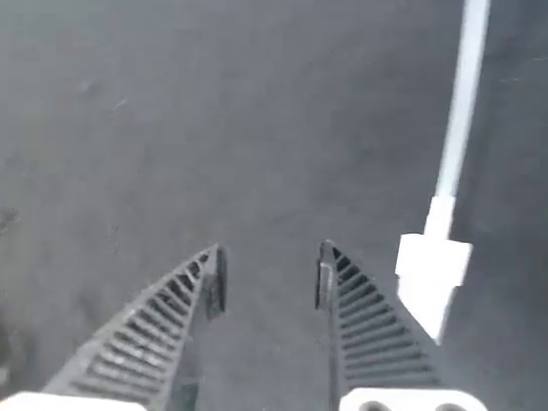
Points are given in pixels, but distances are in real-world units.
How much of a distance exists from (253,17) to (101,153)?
125 millimetres

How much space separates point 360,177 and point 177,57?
137mm

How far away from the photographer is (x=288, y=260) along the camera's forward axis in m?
0.234

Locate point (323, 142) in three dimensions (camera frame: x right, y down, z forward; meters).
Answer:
(0.026, -0.033, 0.236)

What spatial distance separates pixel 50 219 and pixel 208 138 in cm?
11.7

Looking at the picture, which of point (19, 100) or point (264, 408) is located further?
point (19, 100)

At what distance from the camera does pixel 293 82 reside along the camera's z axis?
0.811 ft

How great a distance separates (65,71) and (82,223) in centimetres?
10.7

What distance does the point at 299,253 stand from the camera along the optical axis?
233mm

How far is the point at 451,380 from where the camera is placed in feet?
0.277

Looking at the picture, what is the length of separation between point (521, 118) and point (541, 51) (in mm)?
32

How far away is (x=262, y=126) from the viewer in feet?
0.821

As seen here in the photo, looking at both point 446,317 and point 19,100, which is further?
point 19,100

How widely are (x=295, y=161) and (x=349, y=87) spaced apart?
0.155ft

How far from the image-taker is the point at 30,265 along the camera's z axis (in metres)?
0.288

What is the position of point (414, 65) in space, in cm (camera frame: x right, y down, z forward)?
(7.0, -6.9, 22.7)

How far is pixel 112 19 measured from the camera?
11.88 inches

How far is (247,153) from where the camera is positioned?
0.825 feet

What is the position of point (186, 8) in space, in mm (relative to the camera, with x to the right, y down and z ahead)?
(-54, -121, 281)

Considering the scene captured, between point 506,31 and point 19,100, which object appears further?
point 19,100

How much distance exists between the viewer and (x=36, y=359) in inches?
10.79
